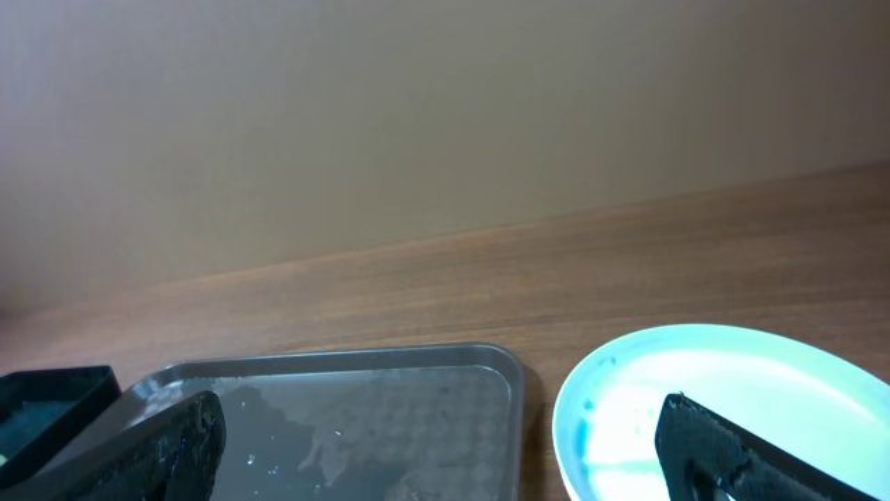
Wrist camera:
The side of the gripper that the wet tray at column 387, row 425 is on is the left.
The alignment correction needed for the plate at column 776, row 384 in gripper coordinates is 21.2 cm to the right and 12.4 cm down.
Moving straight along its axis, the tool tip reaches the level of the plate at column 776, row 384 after 15.1 cm.
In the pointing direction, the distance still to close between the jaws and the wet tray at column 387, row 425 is 18.6 cm.
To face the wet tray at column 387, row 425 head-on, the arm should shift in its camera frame down.
